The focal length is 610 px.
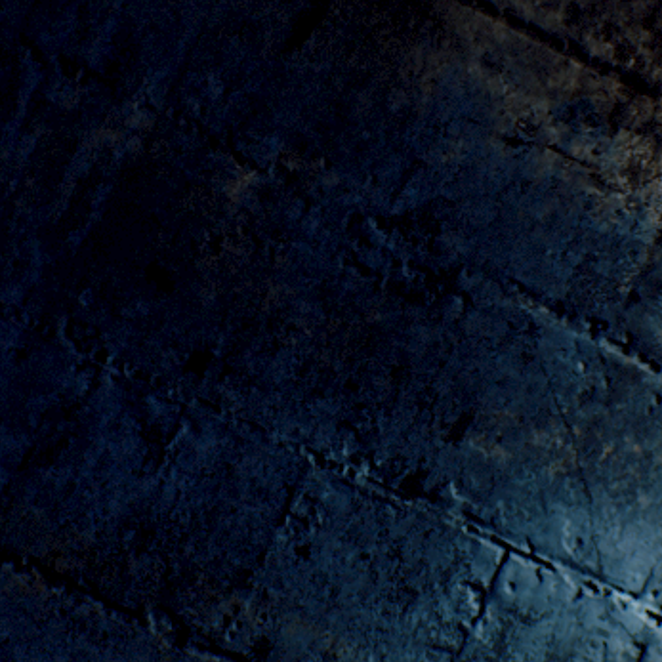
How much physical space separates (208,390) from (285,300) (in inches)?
6.5

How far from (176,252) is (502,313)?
47 cm

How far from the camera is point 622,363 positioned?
92cm

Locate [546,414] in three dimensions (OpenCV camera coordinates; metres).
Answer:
(0.31, 0.11, 0.93)

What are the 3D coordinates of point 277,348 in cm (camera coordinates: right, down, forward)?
(-8, 2, 88)

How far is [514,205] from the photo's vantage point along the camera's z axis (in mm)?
861

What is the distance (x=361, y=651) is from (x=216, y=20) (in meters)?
0.92

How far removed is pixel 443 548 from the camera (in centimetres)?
95

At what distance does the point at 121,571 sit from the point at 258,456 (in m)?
0.25

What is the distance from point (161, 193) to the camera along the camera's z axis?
32.2 inches

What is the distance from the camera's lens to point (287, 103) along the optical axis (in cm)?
81

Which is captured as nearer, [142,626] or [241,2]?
[241,2]

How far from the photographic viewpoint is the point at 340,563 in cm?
95

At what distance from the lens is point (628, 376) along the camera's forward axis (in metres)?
0.92

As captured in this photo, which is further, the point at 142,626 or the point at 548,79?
the point at 142,626

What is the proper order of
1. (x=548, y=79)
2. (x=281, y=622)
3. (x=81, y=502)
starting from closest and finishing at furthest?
(x=548, y=79) → (x=81, y=502) → (x=281, y=622)

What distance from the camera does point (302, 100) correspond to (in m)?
0.81

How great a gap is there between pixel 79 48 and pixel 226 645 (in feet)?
2.84

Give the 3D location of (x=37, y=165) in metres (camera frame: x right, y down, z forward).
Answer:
(-0.40, -0.23, 0.80)

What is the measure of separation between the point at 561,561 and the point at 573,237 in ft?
1.55

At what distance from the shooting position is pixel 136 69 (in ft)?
2.56

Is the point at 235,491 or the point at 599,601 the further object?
the point at 599,601

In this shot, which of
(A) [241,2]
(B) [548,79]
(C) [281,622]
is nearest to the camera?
(A) [241,2]
